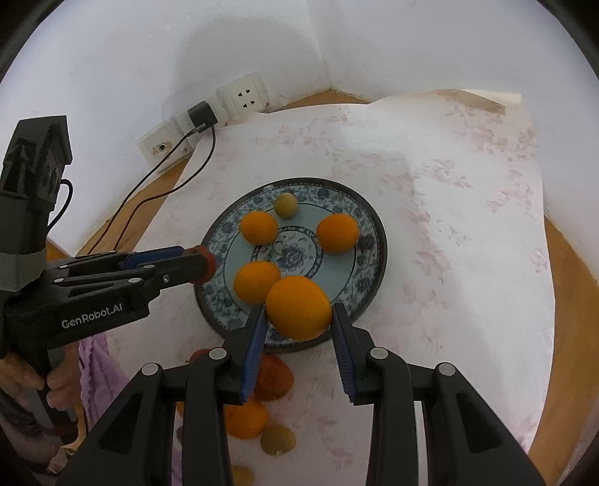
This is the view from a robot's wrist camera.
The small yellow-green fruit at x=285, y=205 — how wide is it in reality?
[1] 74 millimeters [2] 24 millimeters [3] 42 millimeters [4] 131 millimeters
[2]

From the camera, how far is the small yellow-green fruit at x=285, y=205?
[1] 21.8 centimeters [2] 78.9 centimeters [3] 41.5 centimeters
[1]

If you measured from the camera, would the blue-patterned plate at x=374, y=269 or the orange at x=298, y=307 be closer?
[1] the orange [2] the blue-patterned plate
[1]

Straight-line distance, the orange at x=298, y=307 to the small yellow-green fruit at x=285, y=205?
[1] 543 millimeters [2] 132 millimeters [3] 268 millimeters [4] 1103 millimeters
[2]

